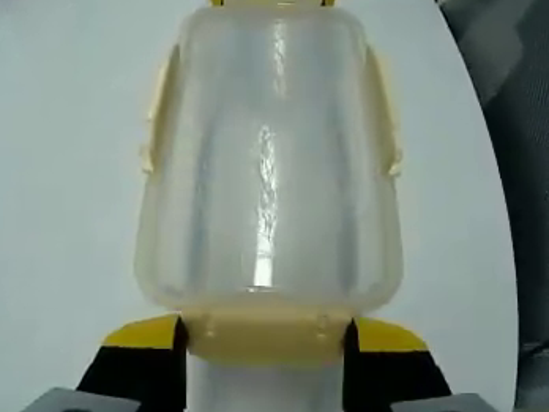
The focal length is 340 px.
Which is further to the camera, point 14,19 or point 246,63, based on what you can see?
point 14,19

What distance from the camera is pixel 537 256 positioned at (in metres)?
0.229

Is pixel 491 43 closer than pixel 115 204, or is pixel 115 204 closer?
pixel 115 204

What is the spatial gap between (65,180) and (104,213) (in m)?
0.054

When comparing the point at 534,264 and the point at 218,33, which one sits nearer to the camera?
the point at 218,33

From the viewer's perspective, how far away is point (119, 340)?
89 mm

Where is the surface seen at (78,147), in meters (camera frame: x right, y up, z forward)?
(-0.171, 0.046, 0.252)

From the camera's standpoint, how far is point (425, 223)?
0.230m

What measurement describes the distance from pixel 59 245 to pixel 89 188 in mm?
53

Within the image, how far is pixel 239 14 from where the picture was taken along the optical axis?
17.8 cm

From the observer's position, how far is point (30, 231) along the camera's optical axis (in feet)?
0.741

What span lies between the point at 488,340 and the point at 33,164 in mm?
405

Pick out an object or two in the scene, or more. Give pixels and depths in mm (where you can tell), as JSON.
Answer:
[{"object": "white table", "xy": [3, 169], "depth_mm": 245}, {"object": "yellow end latch", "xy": [268, 327], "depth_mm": 121}, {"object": "clear plastic food container", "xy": [268, 153]}]

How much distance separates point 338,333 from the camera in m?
0.119

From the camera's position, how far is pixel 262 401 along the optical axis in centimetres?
18.9

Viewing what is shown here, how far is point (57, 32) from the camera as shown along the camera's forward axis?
12.17 inches

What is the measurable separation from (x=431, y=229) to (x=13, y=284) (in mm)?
335

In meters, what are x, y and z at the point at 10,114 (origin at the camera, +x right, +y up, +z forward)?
(-0.286, 0.089, 0.267)
